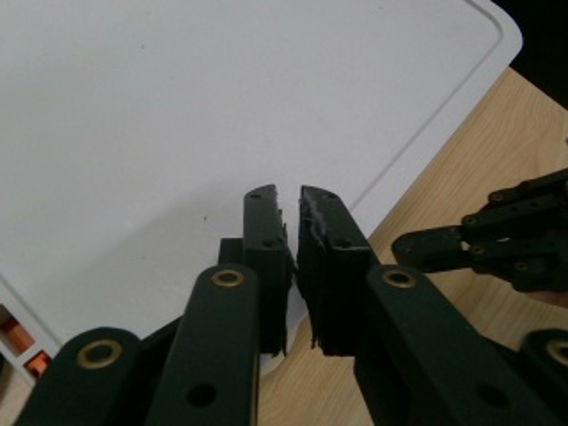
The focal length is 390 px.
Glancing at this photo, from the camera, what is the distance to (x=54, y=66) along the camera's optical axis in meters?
0.12

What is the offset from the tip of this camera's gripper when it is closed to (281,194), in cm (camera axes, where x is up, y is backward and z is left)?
(0.8, -0.9, 0.1)

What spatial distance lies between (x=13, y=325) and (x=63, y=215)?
0.03 metres

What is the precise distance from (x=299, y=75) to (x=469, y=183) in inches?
11.61

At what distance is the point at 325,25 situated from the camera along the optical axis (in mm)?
160

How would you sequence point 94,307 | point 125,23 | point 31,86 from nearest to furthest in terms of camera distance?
point 94,307 → point 31,86 → point 125,23

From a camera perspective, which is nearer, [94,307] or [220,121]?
[94,307]

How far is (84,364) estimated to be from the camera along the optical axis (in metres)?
0.05

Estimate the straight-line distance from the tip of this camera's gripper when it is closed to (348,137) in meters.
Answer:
0.04

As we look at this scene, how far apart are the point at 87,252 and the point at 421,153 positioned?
0.11m

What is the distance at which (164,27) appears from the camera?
0.14 m

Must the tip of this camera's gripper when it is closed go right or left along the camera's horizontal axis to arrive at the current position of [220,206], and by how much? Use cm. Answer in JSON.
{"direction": "left", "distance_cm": 1.9}

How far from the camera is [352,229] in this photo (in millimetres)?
83

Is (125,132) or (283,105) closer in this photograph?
(125,132)

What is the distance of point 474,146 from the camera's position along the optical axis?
0.41 m

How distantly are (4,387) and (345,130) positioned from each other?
23.8cm

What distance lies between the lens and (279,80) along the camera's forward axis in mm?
141

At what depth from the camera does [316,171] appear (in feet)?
0.42

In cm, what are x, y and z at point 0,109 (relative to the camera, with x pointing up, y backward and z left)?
(3.1, -10.6, 8.3)

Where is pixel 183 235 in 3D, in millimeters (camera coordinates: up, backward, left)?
(-6, -107, 28)

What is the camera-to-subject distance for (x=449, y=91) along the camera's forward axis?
6.38 inches

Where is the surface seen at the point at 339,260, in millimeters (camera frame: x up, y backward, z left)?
(-9, -76, -11)

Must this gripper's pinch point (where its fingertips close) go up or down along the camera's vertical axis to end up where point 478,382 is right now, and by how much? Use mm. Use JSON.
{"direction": "down", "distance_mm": 19}

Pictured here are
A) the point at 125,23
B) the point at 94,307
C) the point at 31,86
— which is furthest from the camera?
the point at 125,23

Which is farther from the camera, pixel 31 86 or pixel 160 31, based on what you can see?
pixel 160 31

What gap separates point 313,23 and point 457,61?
0.213 ft

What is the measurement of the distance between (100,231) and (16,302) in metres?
0.03
